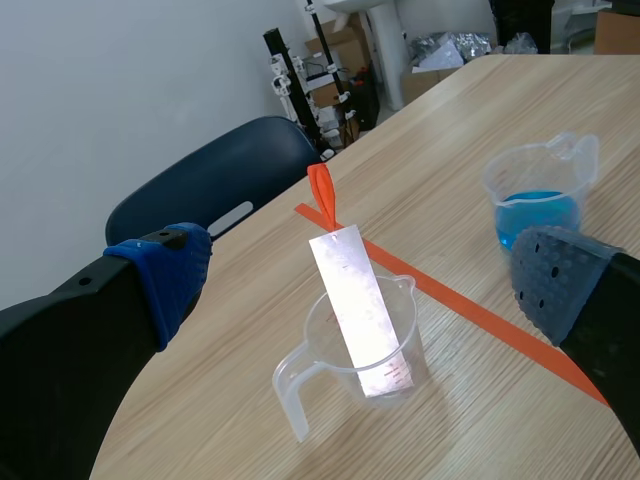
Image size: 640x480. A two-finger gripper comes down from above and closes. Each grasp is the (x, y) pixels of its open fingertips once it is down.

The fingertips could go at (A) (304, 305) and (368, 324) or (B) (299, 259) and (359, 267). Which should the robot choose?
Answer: A

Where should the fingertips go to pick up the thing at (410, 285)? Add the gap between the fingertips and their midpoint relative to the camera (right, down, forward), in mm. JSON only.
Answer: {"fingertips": [[301, 225], [336, 177]], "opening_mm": 67, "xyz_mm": [-3, -41, 346]}

